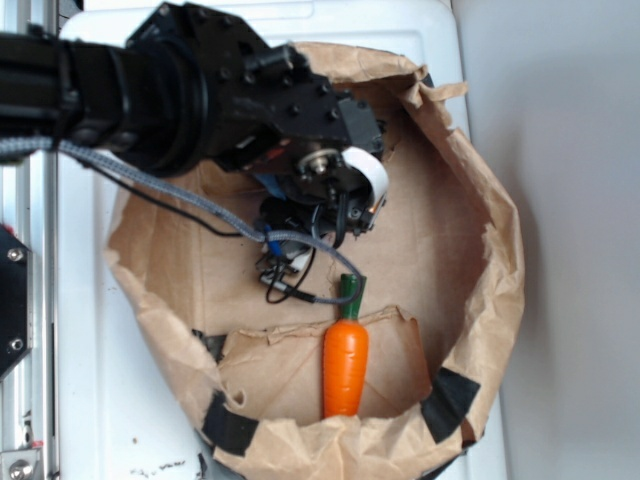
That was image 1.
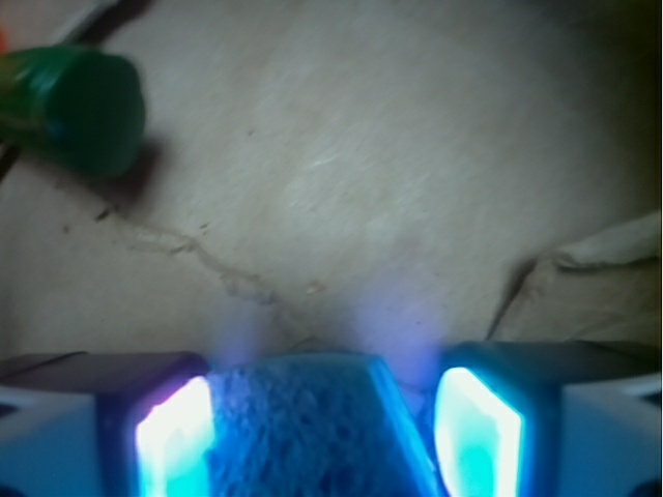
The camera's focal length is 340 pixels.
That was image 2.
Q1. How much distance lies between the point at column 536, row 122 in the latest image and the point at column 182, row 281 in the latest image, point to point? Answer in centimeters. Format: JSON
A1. {"result_cm": 6.9}

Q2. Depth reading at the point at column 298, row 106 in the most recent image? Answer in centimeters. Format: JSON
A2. {"result_cm": 6.0}

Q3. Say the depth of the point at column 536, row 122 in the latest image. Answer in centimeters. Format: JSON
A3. {"result_cm": 6.0}

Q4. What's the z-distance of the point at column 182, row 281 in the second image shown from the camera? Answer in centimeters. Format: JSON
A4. {"result_cm": 5.9}

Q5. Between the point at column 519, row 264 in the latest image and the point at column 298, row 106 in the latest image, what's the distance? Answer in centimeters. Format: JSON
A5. {"result_cm": 4.8}

